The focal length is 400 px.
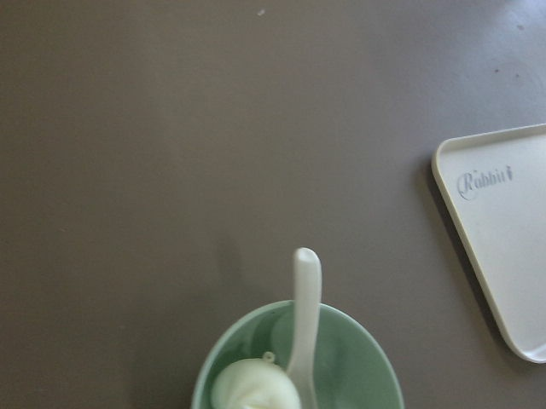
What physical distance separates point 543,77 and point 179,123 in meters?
0.476

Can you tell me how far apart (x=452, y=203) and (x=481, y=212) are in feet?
0.135

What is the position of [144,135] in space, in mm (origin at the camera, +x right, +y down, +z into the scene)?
(-105, -59, 324)

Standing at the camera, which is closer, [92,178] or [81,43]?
[92,178]

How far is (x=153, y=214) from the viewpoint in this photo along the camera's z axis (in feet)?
1.003

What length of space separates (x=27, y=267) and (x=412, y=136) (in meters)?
0.360

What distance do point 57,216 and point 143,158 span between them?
0.076 metres

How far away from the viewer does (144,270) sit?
0.291 metres

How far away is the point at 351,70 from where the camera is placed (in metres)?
0.415

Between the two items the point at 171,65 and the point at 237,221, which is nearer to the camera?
the point at 237,221

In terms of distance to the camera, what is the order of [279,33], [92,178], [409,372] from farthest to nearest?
[279,33], [409,372], [92,178]

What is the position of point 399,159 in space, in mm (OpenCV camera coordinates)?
(126, -47, 396)

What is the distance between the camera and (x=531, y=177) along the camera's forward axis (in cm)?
44.1

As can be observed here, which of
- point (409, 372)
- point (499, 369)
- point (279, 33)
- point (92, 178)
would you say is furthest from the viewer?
point (279, 33)

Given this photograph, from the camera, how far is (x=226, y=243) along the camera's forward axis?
0.315 metres

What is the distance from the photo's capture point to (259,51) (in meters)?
0.386

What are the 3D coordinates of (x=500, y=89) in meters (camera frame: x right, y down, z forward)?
(0.274, -0.142, 0.477)

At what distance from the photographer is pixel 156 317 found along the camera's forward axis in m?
0.283

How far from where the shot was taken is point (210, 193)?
0.325m

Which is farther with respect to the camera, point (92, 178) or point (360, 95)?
point (360, 95)

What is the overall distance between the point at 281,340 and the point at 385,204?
172mm

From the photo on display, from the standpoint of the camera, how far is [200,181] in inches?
12.82

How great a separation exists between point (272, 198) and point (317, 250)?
0.191 ft
